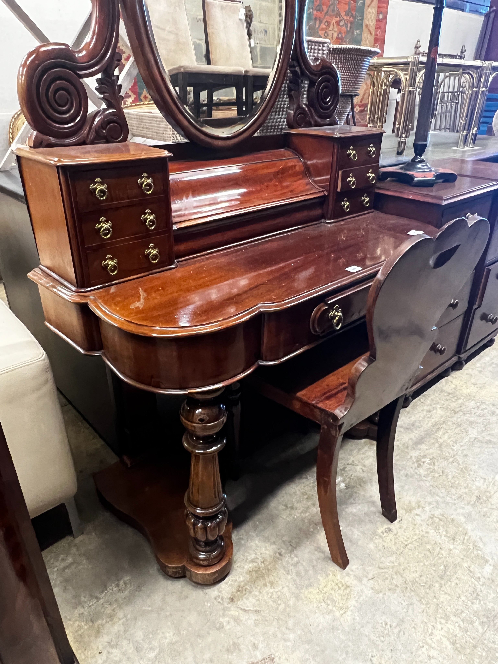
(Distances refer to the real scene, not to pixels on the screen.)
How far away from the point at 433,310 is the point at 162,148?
2.84 ft

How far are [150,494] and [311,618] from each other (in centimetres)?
60

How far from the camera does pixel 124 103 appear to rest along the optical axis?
1.32 meters

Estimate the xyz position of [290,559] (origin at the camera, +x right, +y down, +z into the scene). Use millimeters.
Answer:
(121, 665, 1385)

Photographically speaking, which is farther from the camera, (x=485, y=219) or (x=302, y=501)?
(x=302, y=501)

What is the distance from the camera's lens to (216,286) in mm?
1124

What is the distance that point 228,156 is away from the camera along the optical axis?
147 centimetres

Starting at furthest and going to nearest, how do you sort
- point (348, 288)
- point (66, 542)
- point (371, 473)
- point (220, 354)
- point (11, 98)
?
point (11, 98), point (371, 473), point (66, 542), point (348, 288), point (220, 354)

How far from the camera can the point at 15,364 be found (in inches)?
45.6

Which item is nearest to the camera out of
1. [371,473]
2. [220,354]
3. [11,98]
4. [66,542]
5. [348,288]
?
[220,354]

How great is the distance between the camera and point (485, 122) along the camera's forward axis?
16.9 feet

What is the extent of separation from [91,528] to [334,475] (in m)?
0.79

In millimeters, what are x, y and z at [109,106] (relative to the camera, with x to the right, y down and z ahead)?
(-342, -554, 1163)

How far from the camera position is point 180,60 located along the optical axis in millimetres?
1246

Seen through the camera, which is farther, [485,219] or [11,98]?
[11,98]

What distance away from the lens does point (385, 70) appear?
107 inches

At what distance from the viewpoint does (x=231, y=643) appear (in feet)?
3.84

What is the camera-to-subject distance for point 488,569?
1.37 m

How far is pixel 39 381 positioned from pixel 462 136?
2806mm

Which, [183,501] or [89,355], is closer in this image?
[89,355]

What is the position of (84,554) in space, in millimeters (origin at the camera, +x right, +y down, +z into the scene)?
(-481, 651, 1386)

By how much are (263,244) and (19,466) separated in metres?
0.89

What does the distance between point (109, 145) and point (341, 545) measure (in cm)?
122
